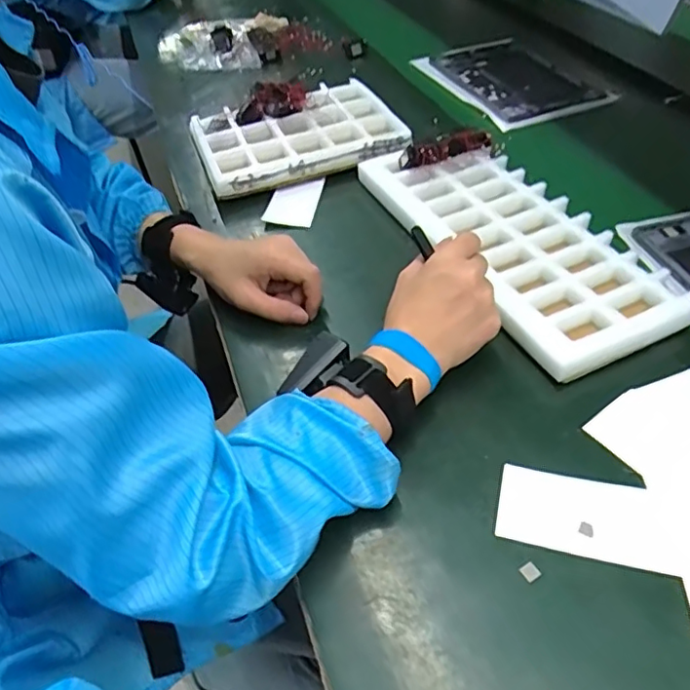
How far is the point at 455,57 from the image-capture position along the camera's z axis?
0.985m

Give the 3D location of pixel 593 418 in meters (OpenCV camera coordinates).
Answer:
(0.193, 0.057, 0.458)

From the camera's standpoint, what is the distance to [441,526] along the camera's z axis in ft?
1.335

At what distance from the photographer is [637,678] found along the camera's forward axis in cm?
33.5

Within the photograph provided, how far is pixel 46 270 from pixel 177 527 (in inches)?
5.97

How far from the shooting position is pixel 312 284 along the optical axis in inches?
21.13

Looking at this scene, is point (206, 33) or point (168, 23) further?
point (168, 23)

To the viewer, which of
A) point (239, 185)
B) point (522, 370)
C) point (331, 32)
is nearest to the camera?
point (522, 370)

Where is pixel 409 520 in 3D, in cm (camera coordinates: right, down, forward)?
(4.5, 12.2, 40.7)

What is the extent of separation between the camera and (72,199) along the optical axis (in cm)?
45.3

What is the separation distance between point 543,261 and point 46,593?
21.92 inches

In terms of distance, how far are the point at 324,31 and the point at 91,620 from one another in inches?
38.78

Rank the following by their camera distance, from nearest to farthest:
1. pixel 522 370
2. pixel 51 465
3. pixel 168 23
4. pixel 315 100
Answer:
pixel 51 465
pixel 522 370
pixel 315 100
pixel 168 23

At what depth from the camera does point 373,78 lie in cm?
100.1

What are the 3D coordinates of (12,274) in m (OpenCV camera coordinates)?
(-0.152, -0.032, 0.268)

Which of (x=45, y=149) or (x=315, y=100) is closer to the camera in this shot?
(x=45, y=149)

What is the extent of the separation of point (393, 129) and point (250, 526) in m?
0.575

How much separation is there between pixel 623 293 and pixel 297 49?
0.749 metres

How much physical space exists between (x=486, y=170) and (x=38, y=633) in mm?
658

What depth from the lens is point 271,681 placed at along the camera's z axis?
2.268 feet

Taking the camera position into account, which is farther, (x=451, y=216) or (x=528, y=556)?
(x=451, y=216)

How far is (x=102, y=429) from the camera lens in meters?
0.297

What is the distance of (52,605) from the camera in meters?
0.544
